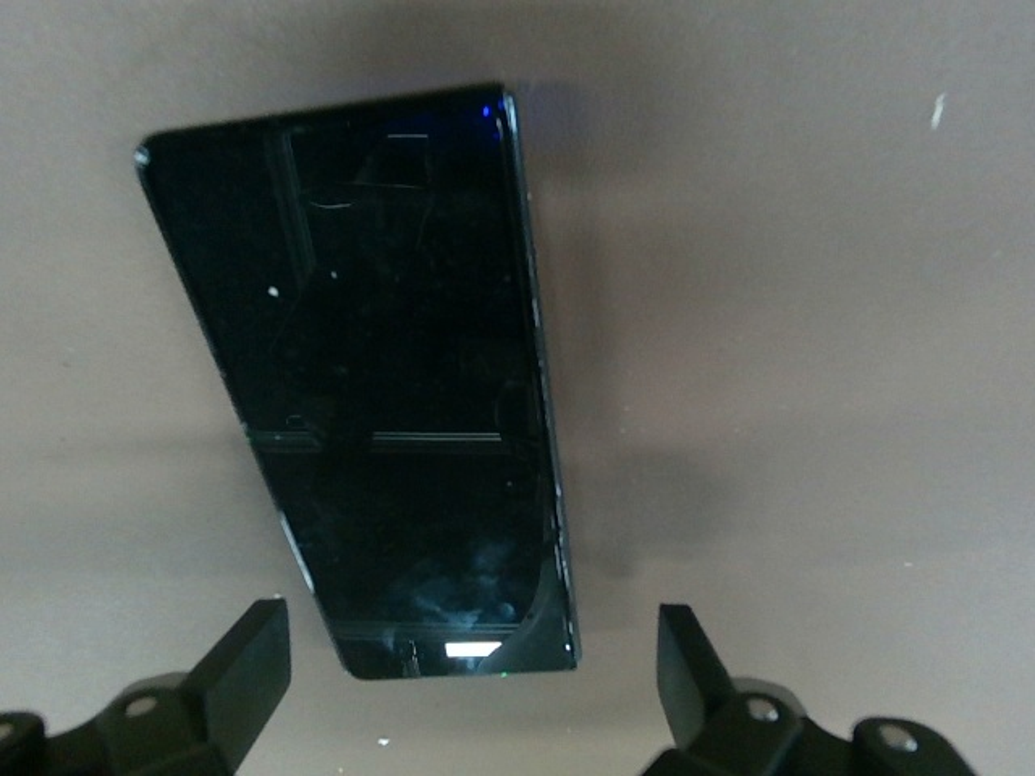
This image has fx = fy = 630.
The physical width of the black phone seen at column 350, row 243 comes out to 6.9 cm.
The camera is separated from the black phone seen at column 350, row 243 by 11.6 cm.
